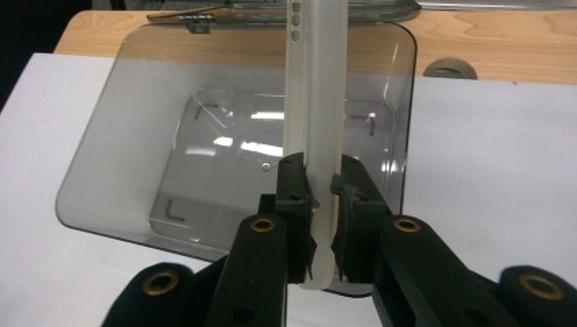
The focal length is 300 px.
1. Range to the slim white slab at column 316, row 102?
8.2 centimeters
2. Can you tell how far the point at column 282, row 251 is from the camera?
6.3 centimeters
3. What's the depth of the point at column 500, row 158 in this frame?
24.4 centimeters
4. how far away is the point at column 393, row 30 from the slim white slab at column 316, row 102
14.5 centimeters
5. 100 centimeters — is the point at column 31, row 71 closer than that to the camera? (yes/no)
Yes
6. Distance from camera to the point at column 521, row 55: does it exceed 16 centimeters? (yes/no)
Yes
